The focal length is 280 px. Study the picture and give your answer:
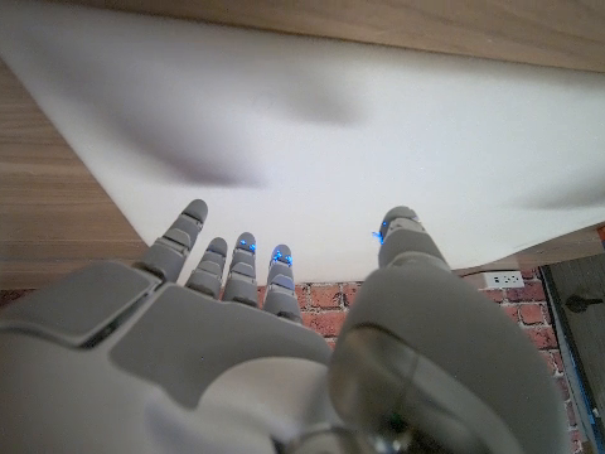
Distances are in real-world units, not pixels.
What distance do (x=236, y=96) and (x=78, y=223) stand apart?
0.834ft

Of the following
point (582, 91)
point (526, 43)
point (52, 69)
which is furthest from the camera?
point (582, 91)

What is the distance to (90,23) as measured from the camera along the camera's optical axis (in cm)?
11.2

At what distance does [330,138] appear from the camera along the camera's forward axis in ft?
0.66

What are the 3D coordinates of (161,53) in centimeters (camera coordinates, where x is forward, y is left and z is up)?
(13.0, 6.8, 7.7)

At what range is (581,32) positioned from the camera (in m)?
0.16

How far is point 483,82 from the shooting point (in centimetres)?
17.9

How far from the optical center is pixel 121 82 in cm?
14.0

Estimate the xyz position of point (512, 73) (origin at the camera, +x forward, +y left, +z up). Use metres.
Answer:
(0.177, -0.117, 0.079)

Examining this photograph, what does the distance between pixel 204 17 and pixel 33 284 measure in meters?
0.68

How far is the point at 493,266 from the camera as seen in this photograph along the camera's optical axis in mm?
836

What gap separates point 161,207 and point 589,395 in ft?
7.86

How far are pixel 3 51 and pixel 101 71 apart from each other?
40 millimetres

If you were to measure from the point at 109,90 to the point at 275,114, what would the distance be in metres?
0.09

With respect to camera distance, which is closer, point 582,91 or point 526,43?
point 526,43

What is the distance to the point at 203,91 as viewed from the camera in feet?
0.50

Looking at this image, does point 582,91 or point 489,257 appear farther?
point 489,257

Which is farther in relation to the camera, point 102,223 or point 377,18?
point 102,223

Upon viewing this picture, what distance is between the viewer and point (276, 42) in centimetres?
13.5

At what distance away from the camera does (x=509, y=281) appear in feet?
2.96

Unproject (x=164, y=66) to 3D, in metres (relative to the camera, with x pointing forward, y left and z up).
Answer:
(0.136, 0.070, 0.075)

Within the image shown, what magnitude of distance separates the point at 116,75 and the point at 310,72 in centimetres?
10.0

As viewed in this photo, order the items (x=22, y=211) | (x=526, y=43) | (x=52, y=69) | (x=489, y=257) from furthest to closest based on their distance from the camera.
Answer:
1. (x=489, y=257)
2. (x=22, y=211)
3. (x=526, y=43)
4. (x=52, y=69)
